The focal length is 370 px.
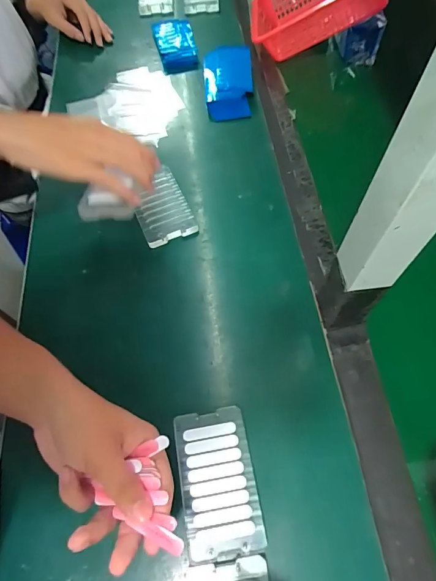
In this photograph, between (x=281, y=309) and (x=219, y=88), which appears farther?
(x=219, y=88)

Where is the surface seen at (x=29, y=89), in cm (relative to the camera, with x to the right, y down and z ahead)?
(-34.6, -36.9, 68.6)

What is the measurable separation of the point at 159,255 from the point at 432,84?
0.35 meters

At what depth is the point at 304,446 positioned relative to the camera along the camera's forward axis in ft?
1.18

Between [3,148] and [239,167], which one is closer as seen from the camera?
[3,148]

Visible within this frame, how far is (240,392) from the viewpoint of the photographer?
38.8cm

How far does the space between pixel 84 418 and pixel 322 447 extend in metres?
0.22

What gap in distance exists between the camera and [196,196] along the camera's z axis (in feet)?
1.69

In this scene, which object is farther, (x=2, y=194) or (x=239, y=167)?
(x=239, y=167)

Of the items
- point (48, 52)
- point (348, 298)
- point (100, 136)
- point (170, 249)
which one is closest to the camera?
point (348, 298)

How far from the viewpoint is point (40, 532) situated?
339mm

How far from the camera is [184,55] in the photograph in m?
0.64

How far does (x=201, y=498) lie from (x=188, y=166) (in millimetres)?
422

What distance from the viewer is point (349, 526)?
0.32 meters

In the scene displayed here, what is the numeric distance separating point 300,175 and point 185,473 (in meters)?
0.40

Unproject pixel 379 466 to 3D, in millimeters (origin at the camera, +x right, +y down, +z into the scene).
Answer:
(151, 165, 351)

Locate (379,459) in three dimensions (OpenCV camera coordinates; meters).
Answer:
(0.153, 0.160, 0.353)

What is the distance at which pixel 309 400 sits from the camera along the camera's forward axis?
1.244 feet

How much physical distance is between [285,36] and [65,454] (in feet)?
2.22

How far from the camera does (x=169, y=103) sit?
60.4 centimetres

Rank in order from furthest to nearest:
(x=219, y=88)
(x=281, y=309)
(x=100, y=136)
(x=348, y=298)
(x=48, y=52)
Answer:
(x=48, y=52) → (x=219, y=88) → (x=281, y=309) → (x=100, y=136) → (x=348, y=298)

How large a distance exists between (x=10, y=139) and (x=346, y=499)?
1.496ft

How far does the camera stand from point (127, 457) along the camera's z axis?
11.97 inches
